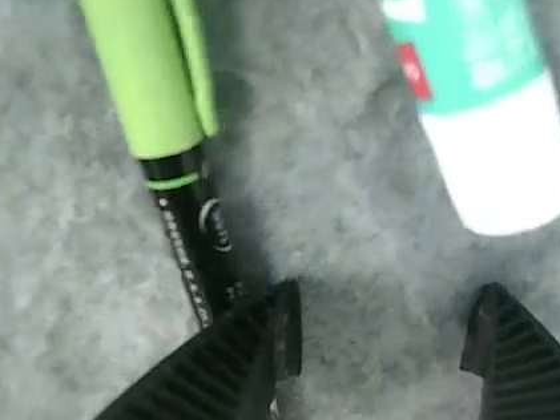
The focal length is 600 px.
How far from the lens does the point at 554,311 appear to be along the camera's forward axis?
0.388ft

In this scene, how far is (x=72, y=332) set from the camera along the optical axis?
13.3 centimetres

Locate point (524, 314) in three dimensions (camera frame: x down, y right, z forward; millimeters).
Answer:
(19, 44, 105)

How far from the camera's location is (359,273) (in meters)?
0.119

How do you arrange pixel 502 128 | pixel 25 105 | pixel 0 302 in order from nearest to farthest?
pixel 502 128 → pixel 25 105 → pixel 0 302

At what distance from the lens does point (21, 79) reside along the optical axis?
109 millimetres

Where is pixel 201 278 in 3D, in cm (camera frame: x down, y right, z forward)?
(1.2, -1.4, 11.1)

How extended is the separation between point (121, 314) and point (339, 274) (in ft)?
0.153

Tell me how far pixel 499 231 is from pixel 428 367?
1.84 inches

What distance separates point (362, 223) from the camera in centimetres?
11.4

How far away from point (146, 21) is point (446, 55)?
1.74 inches

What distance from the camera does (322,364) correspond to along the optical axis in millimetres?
131

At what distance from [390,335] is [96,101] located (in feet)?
0.241

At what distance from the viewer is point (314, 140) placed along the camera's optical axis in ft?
0.354

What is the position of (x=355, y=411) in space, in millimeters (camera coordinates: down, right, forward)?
(46, 17, 136)

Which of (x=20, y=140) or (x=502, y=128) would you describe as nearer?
(x=502, y=128)

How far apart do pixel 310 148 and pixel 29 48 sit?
5.0cm

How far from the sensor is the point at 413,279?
0.389 feet

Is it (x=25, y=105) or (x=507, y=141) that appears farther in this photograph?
(x=25, y=105)

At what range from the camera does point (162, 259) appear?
4.83 inches

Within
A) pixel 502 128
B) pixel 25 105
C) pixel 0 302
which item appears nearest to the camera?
pixel 502 128

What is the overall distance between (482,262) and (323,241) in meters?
0.032

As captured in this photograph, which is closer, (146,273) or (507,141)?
(507,141)
